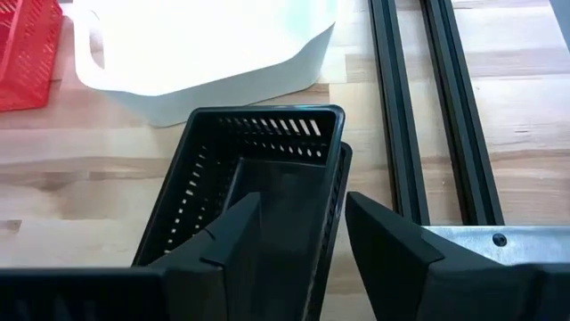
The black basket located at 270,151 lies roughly 12.9 cm from the fingertips.
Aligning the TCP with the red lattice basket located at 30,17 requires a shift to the left.
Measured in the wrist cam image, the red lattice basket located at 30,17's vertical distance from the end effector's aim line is 8.6 cm up.
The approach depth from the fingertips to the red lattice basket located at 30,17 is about 21.8 cm.
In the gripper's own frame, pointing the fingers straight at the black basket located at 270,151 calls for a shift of 2.1 cm left and 2.1 cm down.
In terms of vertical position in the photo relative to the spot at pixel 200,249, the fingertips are further up.
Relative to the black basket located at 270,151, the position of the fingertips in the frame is lower.
